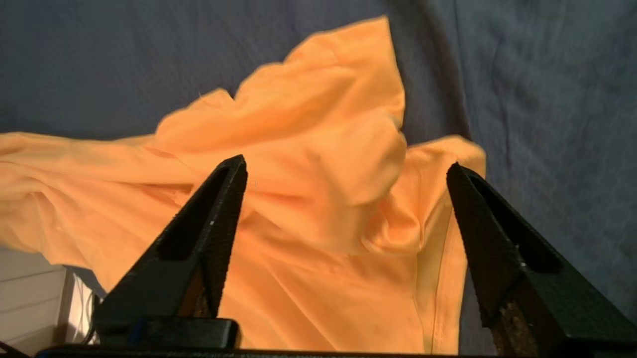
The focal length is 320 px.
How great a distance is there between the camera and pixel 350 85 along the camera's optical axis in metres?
0.20

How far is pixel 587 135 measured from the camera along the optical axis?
0.489ft

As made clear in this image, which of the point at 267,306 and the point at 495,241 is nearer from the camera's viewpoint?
the point at 495,241

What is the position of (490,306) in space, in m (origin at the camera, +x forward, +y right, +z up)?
(0.089, 0.048, -0.036)

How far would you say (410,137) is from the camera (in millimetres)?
191

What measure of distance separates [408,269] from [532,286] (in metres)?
0.11

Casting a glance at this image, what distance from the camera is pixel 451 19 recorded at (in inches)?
7.09

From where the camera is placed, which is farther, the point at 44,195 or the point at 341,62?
the point at 44,195

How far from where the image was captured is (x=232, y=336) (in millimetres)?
59

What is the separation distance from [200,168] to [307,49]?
112 millimetres

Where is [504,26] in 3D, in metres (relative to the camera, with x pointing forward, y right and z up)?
(0.169, 0.098, 0.081)

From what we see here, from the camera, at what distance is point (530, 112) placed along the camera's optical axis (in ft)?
0.52

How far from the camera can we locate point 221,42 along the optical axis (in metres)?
0.25

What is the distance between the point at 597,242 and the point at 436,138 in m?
0.09

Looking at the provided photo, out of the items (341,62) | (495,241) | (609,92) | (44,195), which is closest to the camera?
(495,241)

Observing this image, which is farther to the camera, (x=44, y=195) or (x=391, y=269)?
(x=44, y=195)

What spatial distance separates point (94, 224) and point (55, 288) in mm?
1502

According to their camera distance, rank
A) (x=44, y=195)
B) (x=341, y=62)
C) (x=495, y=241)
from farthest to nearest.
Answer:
(x=44, y=195) → (x=341, y=62) → (x=495, y=241)

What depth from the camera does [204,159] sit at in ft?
0.76

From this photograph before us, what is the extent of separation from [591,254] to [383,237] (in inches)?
3.74

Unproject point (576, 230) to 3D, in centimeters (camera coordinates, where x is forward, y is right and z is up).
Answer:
(14.9, 12.0, -2.4)

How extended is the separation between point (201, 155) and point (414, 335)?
182 millimetres

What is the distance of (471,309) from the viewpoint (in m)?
0.17
